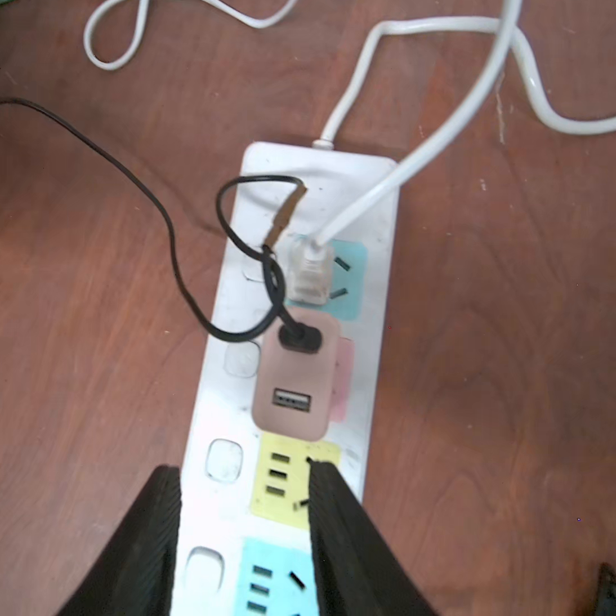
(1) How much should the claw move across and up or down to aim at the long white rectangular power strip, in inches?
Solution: 0.6 in left, then 2.9 in down.
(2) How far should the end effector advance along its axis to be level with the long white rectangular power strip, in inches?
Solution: 1.5 in.
